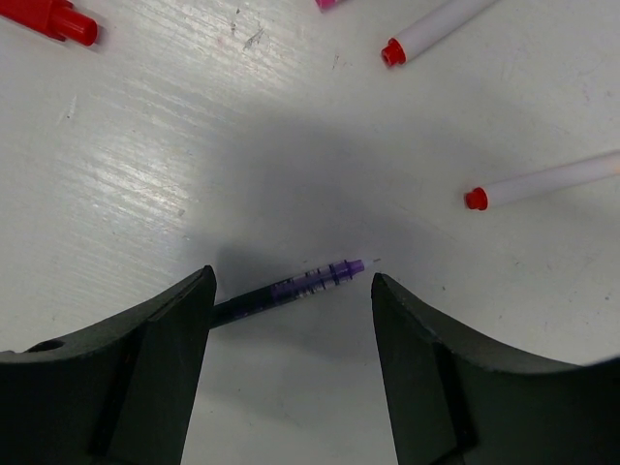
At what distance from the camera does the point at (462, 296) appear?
174 mm

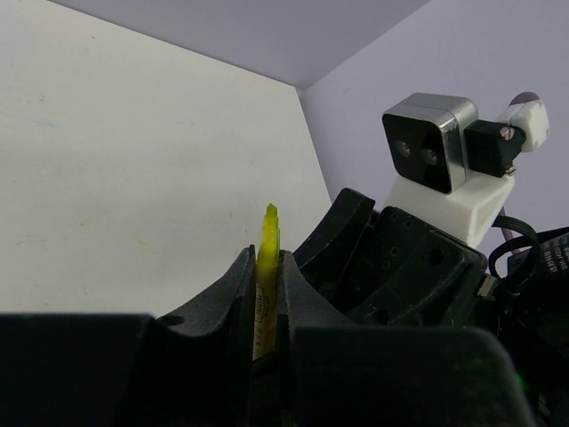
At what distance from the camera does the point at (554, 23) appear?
533 mm

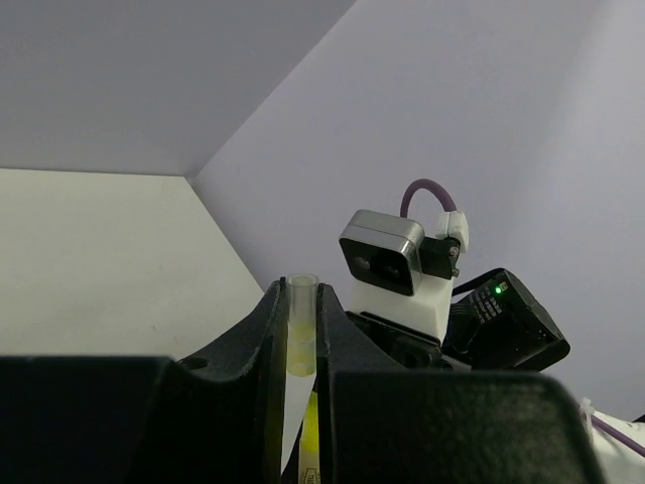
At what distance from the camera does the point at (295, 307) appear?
148 mm

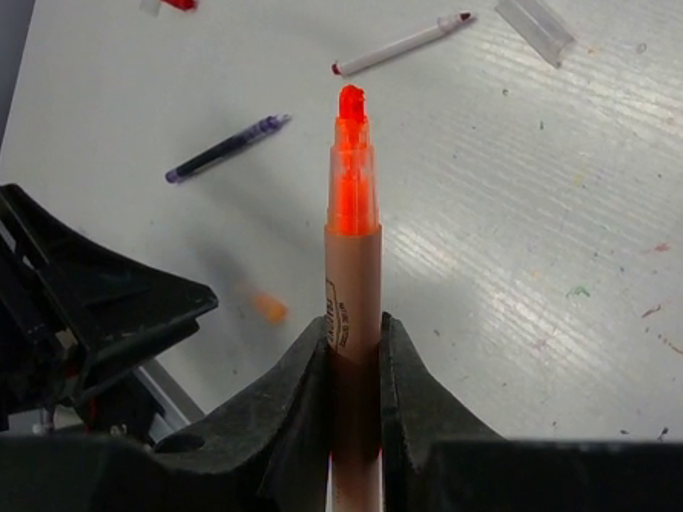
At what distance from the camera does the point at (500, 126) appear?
291 mm

